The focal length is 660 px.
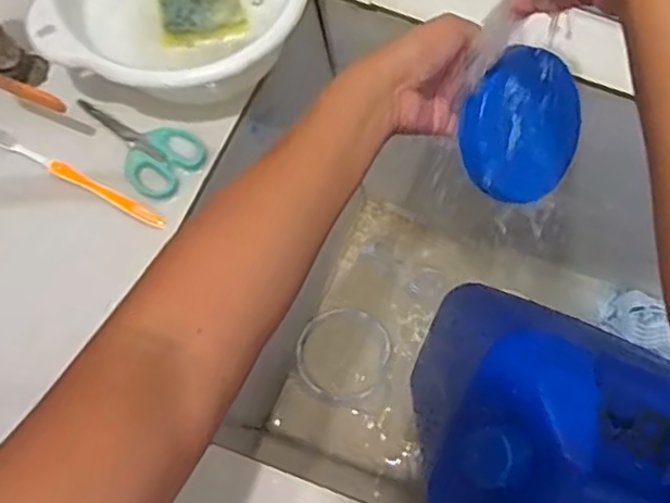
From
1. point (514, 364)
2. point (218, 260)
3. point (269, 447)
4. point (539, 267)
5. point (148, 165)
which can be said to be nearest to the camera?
point (218, 260)

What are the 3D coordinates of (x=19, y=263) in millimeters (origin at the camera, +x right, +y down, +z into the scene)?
(-255, 11, 578)

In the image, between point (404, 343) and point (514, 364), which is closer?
point (514, 364)

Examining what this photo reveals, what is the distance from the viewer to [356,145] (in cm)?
40.8

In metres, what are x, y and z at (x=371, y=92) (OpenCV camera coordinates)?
(0.024, -0.099, 0.416)

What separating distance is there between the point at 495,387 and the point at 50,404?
270 mm

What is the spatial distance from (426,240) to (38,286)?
529 mm

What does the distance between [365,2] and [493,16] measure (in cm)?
23.3

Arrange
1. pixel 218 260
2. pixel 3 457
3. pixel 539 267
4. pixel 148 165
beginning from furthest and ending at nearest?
1. pixel 539 267
2. pixel 148 165
3. pixel 218 260
4. pixel 3 457

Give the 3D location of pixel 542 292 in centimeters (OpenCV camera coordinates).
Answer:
(31.6, 6.3, 96.5)

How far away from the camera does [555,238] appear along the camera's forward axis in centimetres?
94.8

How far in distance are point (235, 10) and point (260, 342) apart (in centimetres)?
32.9

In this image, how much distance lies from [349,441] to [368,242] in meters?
0.281

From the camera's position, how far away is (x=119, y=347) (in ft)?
1.035

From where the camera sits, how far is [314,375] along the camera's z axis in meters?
0.897

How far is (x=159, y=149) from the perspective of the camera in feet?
1.893

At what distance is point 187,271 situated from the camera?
13.67 inches

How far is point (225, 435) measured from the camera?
80.9cm

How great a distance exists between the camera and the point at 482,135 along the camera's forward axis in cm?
48.5

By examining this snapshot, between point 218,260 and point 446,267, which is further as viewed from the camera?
point 446,267

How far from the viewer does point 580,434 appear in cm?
40.3

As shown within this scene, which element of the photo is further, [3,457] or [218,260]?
[218,260]

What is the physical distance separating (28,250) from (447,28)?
38.4 centimetres
